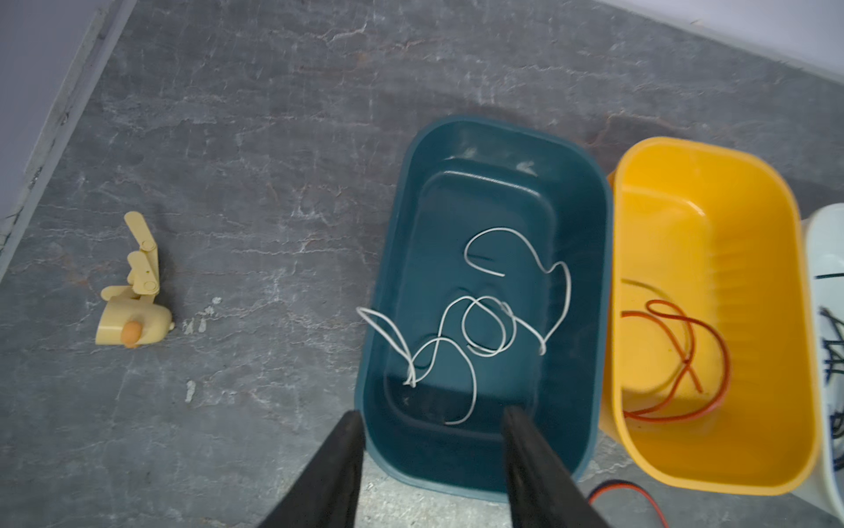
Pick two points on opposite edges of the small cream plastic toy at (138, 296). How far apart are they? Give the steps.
Physical size ≈ 8.9 cm
Edge pixels: (133, 348), (147, 225)
Size in the image = √((147 − 133)² + (348 − 225)²) = 124 px
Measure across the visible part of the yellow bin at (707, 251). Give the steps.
Physical size ≈ 24.6 cm
Edge pixels: (706, 490), (726, 148)
Size in the image = √((726 − 706)² + (490 − 148)²) = 343 px
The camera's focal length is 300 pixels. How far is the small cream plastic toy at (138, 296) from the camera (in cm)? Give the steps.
Depth = focal length × physical size / size in the image = 300 × 8.9 / 124 = 21.5 cm
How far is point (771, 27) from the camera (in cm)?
35.9
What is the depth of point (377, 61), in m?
0.303
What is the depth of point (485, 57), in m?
0.317
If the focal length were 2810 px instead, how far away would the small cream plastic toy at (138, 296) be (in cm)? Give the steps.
Depth = focal length × physical size / size in the image = 2810 × 8.9 / 124 = 201.7 cm
